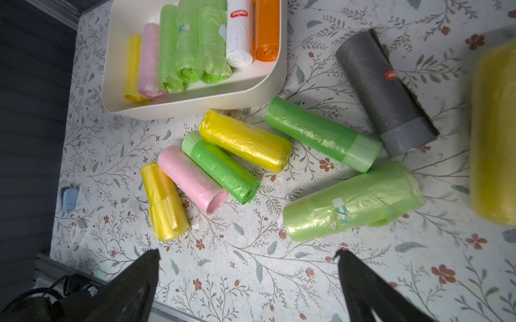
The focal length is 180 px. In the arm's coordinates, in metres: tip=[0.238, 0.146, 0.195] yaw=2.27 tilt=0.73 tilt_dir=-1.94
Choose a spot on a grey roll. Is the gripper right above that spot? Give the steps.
Grey roll: pixel (382, 92)
Going straight down, the gripper lands at: (295, 220)
Error right in the picture ≈ 0.102 m
Error up in the picture ≈ 0.140 m
Picture right, in the arm's axes = (cos(yaw), sin(yaw)) = (cos(2.27), sin(2.27)) = (-0.644, 0.765)
Picture up, in the arm's axes = (-sin(yaw), cos(yaw)) = (-0.765, -0.644)
Move = error right × picture right + error up × picture up = 0.102 × (-0.644, 0.765) + 0.140 × (-0.765, -0.644) = (-0.173, -0.012) m
New position = tip + move = (0.238, 0.146) + (-0.173, -0.012) = (0.065, 0.134) m
Length of the move = √((-0.173)² + (-0.012)²) = 0.173 m
Lined up (within 0.02 m)? 0.173 ≥ 0.02, so no
